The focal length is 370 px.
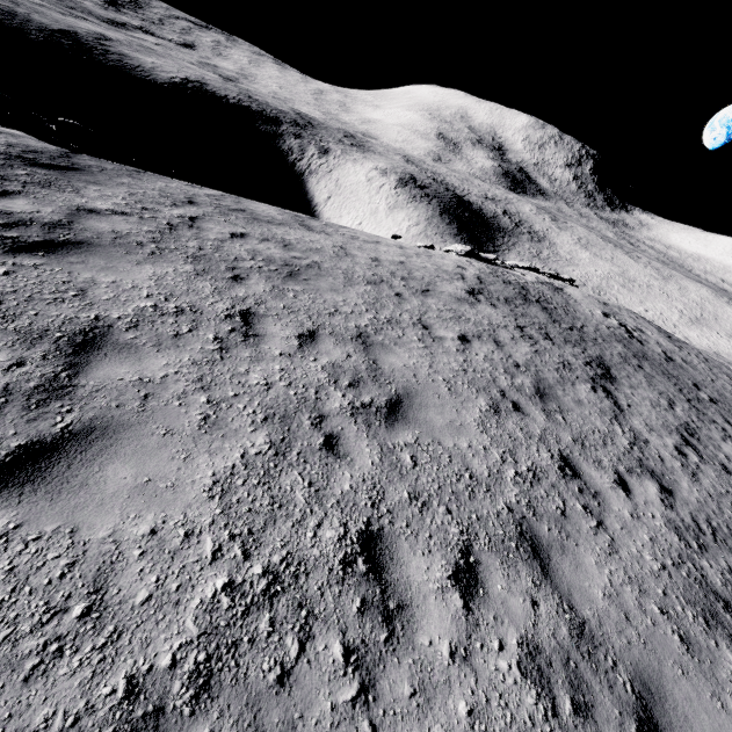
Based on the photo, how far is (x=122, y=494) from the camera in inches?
125

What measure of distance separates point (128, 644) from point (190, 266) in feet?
19.2

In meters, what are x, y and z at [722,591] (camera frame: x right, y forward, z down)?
(4.80, 5.03, 3.03)

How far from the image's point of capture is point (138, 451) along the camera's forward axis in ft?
11.6

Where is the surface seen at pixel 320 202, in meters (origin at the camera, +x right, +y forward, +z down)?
(-9.46, 77.11, -34.13)

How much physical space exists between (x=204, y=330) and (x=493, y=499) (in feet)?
15.2

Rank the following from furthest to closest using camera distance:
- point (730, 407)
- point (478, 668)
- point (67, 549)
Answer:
point (730, 407) → point (478, 668) → point (67, 549)

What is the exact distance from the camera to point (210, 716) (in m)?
2.33

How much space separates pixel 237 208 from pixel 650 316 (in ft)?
281

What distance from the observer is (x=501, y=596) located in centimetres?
374

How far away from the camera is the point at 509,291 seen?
14.3 meters

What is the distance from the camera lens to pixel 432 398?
6.18 m

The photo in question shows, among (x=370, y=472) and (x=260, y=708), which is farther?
(x=370, y=472)

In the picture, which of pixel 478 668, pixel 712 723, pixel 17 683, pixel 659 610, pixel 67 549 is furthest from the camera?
pixel 659 610

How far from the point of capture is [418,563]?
3.69m

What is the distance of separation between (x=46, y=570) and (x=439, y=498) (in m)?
3.64

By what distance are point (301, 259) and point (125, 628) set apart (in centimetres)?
782

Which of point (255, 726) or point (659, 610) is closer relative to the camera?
point (255, 726)

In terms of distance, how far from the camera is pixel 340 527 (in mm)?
3692

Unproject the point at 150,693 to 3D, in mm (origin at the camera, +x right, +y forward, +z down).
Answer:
(-1340, 2311, 2027)

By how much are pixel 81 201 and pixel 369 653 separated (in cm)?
889

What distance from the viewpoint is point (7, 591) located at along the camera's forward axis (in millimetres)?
2437

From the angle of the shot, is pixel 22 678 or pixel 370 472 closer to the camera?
pixel 22 678
